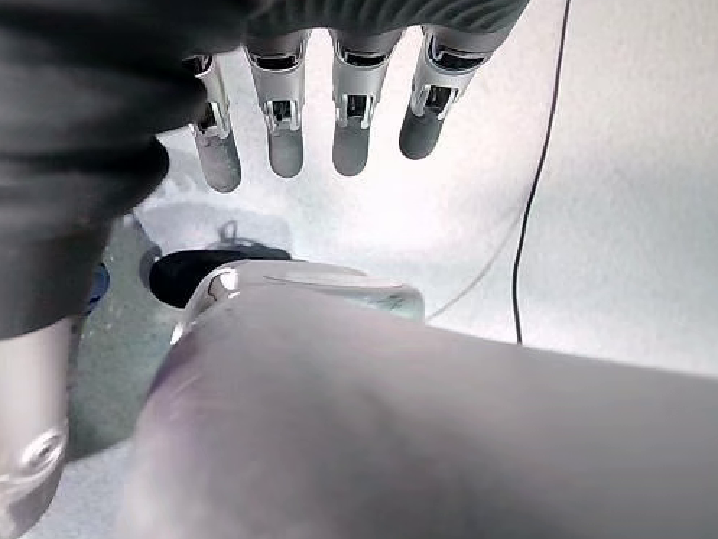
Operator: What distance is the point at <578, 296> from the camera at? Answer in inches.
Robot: 24.8in
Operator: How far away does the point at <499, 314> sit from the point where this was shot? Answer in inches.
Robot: 24.3in
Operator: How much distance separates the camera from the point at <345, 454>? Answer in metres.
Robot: 0.062m
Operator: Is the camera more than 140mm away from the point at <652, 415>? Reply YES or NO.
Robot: NO
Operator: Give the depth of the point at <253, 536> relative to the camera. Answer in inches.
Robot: 1.9in
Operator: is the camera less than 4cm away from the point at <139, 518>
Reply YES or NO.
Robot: NO
